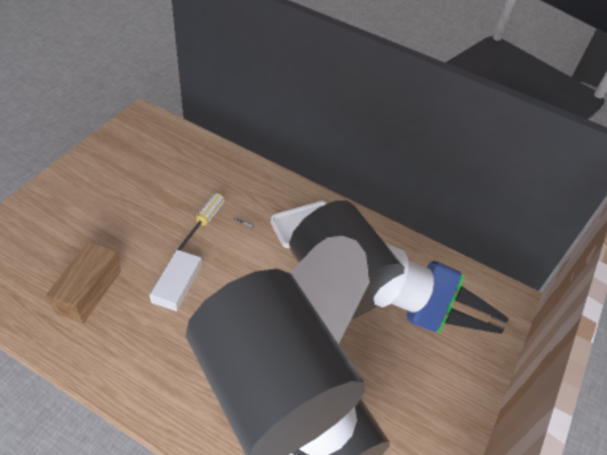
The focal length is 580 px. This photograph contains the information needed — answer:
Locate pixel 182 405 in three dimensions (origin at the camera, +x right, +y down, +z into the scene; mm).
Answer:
(-183, 270, 899)

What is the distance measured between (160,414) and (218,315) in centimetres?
49.8

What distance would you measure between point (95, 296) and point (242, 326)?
1.990 ft

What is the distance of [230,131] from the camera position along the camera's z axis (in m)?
1.491

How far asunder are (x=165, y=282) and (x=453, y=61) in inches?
48.92

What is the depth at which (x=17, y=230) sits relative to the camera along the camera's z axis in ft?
3.535

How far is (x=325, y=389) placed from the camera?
420 millimetres

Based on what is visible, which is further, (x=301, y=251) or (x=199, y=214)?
(x=199, y=214)

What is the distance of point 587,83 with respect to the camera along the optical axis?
258.3 cm

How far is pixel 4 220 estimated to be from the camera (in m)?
1.088

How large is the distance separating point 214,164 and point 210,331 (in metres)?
0.796

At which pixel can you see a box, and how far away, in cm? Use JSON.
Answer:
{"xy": [176, 280], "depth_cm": 100.7}

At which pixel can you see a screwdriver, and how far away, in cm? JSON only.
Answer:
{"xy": [205, 215], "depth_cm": 110.3}

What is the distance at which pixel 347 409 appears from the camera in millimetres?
487

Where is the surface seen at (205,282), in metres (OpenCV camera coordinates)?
(-0.173, 0.098, 1.038)

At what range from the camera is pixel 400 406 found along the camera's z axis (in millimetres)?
923

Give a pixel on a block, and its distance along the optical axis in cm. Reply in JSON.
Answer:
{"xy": [85, 282], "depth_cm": 95.4}

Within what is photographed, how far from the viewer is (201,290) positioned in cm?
102.7
